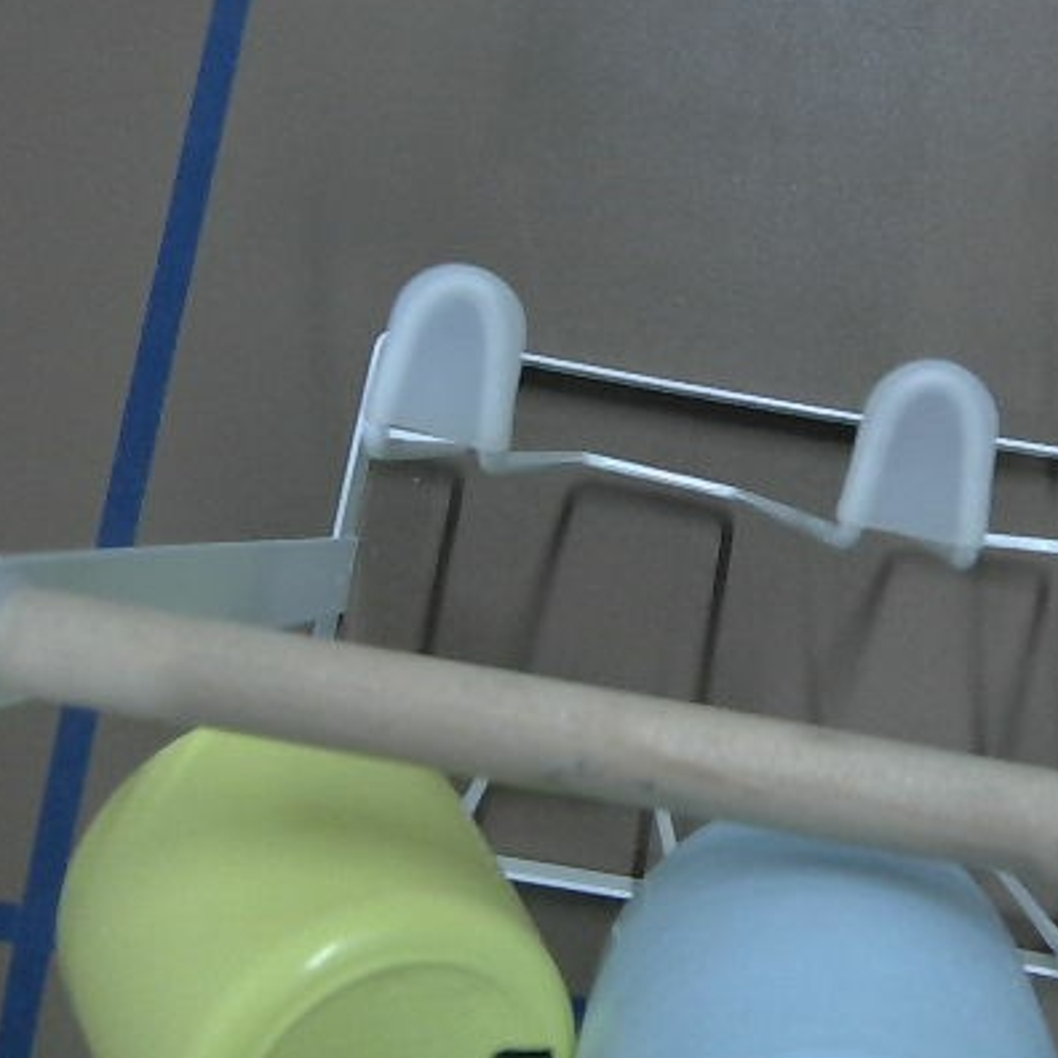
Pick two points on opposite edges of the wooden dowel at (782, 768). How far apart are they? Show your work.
Physical size ≈ 1.3 cm
Edge pixels: (772, 825), (791, 722)
Size in the image = sqrt((791 - 772)^2 + (825 - 722)^2) = 105 px
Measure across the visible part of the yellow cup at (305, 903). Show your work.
Physical size ≈ 7.2 cm
Edge pixels: (62, 903), (519, 903)
Size in the image = 519 - 62 = 457 px
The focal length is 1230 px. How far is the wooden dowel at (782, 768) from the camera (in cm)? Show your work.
Depth = focal length * physical size / size in the image = 1230 * 1.3 / 105 = 15.2 cm
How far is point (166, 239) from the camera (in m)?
0.333
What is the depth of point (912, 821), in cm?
15.1
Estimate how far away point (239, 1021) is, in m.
0.161
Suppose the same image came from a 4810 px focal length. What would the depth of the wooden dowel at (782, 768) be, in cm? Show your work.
Depth = focal length * physical size / size in the image = 4810 * 1.3 / 105 = 59.6 cm
